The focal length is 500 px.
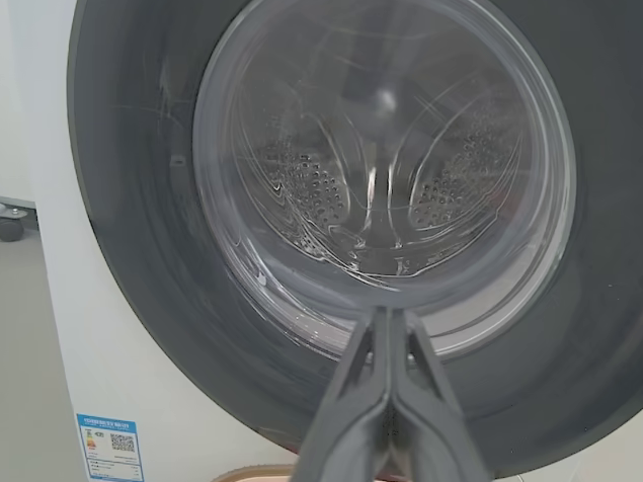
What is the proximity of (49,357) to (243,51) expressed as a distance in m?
0.666

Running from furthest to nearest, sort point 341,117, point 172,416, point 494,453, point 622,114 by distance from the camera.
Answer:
1. point 172,416
2. point 341,117
3. point 494,453
4. point 622,114

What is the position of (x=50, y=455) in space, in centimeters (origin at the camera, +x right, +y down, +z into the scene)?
(-34.6, 27.7, 66.9)

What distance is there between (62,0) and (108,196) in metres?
0.146

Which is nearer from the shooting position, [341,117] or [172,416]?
[341,117]

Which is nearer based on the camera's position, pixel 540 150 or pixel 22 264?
pixel 540 150

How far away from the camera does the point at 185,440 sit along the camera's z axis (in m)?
0.555

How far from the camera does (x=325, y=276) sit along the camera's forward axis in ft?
1.594

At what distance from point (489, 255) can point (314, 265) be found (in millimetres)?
167

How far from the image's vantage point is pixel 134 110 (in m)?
0.410

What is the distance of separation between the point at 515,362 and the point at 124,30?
365mm

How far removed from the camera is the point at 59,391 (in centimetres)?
77.5

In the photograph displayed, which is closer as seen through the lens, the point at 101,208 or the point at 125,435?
the point at 101,208

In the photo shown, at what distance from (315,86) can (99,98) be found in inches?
6.38

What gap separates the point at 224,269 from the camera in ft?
1.496

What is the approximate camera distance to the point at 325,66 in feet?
1.337

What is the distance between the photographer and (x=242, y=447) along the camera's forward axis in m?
0.548

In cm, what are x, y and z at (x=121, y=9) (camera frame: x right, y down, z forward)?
(-13.6, -15.9, 37.4)

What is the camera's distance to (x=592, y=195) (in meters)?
0.289

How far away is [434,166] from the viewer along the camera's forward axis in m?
0.433

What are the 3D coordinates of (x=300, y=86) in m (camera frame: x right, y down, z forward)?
(-0.015, -0.125, 0.420)

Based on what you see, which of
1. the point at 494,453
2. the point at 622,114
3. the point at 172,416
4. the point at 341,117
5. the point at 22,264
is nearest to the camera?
the point at 622,114

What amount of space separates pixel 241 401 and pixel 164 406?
0.468 ft
